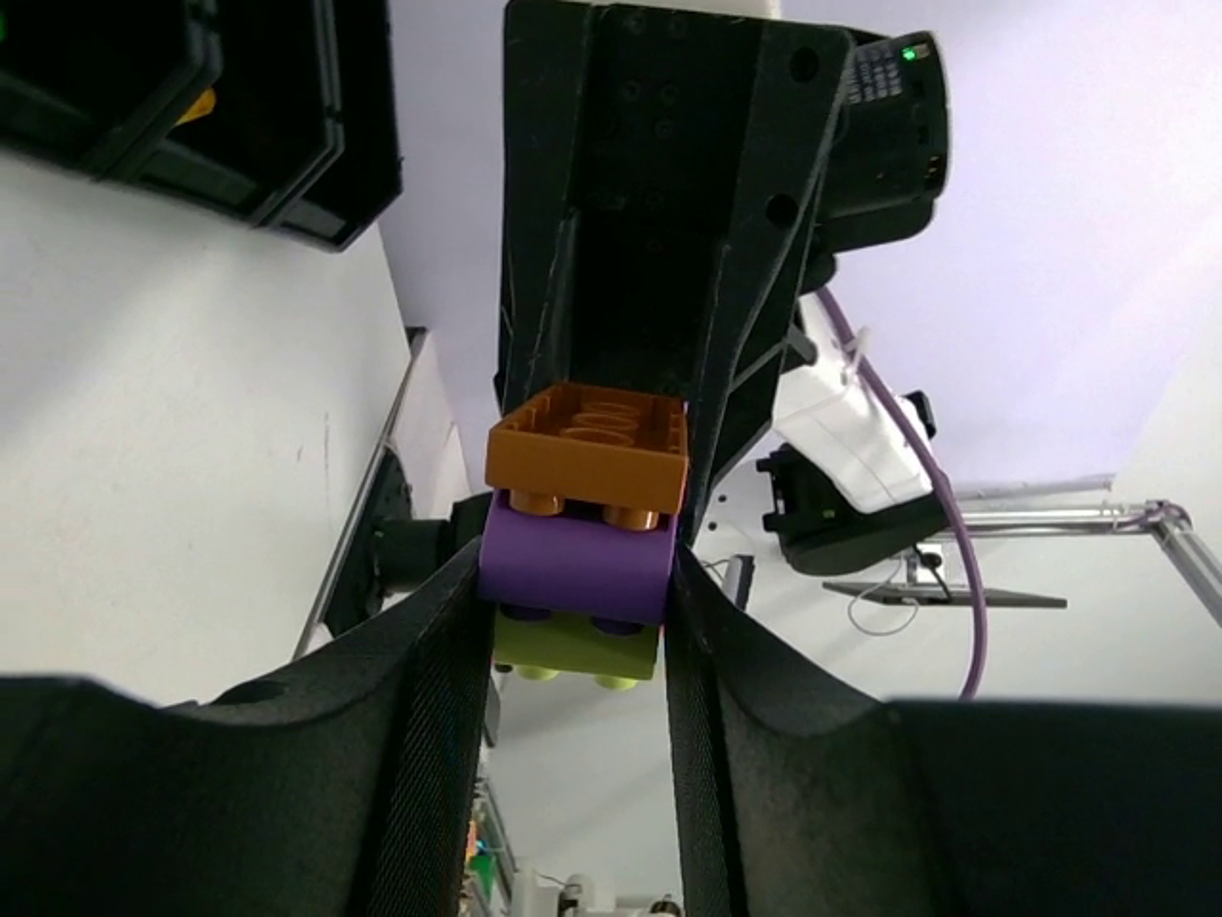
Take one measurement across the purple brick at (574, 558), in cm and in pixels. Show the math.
True size ≈ 3.0 cm
Edge pixels: (484, 544), (669, 573)
Size in the image = √((669 − 484)² + (573 − 544)²) = 187 px
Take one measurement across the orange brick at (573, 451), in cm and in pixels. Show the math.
True size ≈ 3.1 cm
Edge pixels: (489, 439), (685, 468)
Size in the image = √((685 − 489)² + (468 − 439)²) = 198 px
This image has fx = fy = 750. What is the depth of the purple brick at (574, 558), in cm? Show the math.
Depth = focal length × true size / size in the image = 750 × 3.0 / 187 = 12.0 cm
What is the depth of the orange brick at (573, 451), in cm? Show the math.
Depth = focal length × true size / size in the image = 750 × 3.1 / 198 = 11.7 cm
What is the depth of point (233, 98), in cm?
39.1
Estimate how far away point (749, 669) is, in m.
0.084
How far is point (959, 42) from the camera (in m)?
0.628
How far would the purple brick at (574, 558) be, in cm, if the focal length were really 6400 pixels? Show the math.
Depth = focal length × true size / size in the image = 6400 × 3.0 / 187 = 102.7 cm
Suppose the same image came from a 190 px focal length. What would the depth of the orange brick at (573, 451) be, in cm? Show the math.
Depth = focal length × true size / size in the image = 190 × 3.1 / 198 = 3.0 cm
